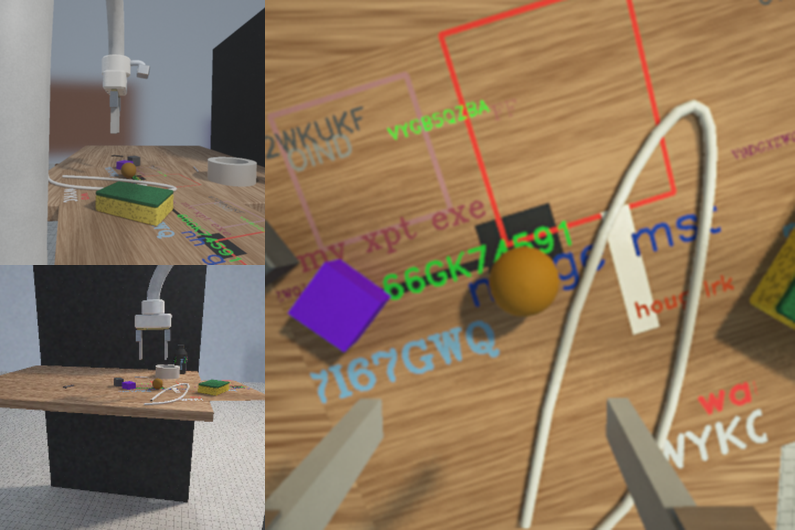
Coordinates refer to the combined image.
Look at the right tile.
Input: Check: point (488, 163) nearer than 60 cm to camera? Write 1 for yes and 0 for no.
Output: 1
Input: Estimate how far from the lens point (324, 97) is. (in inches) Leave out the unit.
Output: 9.5
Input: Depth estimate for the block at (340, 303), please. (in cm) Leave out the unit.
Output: 23.1
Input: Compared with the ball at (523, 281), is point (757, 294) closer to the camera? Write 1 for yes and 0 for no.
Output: 0
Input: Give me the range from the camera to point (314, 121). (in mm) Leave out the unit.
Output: 243
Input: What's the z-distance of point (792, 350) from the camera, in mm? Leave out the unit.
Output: 274
